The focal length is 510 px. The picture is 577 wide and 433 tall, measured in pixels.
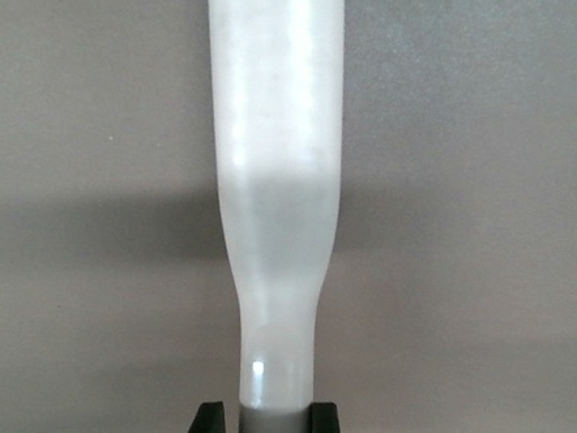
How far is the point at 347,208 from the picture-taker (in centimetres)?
20.5

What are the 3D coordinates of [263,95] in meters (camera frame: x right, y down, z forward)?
(-0.007, -0.036, 0.153)

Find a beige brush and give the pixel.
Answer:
[274, 128]

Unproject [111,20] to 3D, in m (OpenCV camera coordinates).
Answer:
(-0.068, -0.075, 0.199)

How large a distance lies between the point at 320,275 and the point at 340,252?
0.152 feet

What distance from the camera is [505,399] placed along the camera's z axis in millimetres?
214

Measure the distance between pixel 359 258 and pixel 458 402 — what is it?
7.9 centimetres

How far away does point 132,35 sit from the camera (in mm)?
199

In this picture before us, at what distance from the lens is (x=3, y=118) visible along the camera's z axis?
0.687ft

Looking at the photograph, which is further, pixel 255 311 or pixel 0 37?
pixel 0 37

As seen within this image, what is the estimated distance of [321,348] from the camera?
216mm

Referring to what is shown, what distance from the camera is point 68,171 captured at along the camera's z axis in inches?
8.31

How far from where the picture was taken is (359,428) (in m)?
0.22

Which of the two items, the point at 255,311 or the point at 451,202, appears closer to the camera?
the point at 255,311

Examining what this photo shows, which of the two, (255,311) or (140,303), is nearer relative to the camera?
(255,311)

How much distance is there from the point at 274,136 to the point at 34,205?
0.398ft

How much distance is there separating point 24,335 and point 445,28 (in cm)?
21.9

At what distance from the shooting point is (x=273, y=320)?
15.8cm
